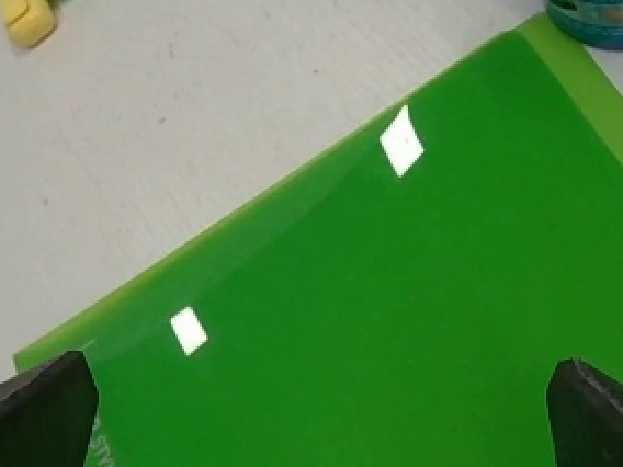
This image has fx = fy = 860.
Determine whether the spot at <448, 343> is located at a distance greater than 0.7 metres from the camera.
no
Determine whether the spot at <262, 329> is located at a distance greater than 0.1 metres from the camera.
yes
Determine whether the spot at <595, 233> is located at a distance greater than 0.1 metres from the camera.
yes
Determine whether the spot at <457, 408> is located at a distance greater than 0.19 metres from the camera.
yes
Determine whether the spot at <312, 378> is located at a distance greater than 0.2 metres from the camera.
yes
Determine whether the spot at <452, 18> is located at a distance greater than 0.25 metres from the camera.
yes
